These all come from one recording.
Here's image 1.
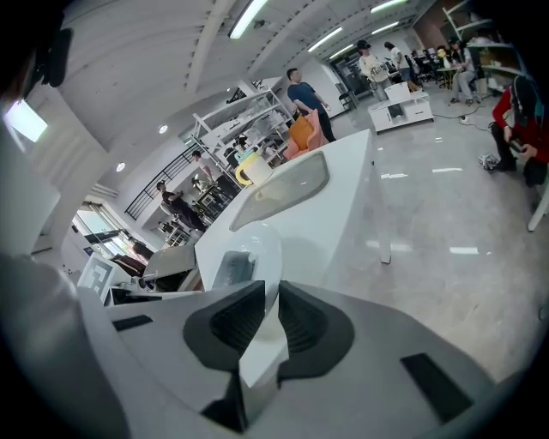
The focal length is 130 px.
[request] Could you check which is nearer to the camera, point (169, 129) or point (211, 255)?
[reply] point (211, 255)
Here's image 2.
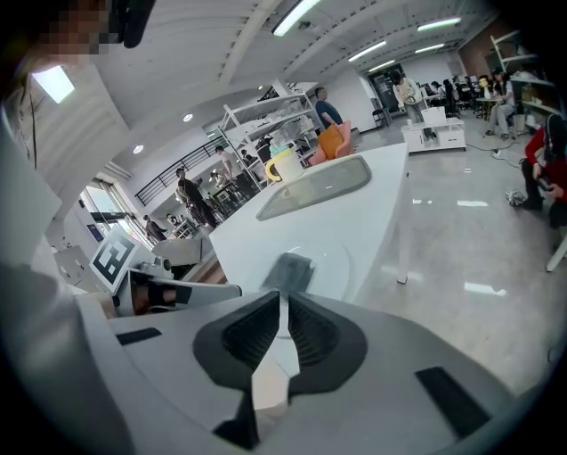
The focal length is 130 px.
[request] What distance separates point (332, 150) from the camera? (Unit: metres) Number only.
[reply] 1.89
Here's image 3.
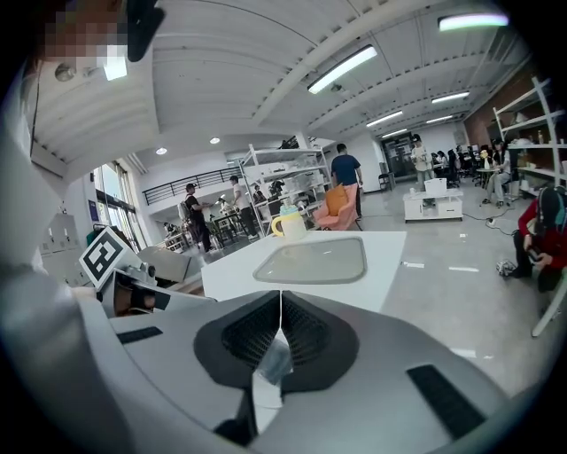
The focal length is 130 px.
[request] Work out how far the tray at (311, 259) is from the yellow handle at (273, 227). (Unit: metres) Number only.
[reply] 0.35
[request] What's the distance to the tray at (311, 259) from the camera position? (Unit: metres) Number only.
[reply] 0.44
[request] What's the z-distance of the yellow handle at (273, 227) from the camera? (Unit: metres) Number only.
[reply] 0.74
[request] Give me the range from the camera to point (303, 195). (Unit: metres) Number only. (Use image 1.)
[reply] 0.28
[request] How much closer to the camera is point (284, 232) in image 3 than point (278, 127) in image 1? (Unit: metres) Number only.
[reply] 1.66
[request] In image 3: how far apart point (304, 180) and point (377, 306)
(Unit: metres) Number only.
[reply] 2.58
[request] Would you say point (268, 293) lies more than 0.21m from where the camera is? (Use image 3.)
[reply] no
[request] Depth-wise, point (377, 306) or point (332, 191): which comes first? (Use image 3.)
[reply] point (377, 306)
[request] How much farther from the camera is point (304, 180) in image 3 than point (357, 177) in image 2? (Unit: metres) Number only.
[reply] 2.26
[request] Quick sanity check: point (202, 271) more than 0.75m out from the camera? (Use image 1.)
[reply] no
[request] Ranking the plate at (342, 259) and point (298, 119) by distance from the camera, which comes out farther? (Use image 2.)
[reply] point (298, 119)
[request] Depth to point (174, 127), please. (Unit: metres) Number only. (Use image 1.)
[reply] 3.96
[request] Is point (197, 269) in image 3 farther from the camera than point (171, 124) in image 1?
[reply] no
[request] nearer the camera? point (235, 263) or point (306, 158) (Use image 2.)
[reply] point (235, 263)
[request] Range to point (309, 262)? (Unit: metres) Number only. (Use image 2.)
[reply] 0.17
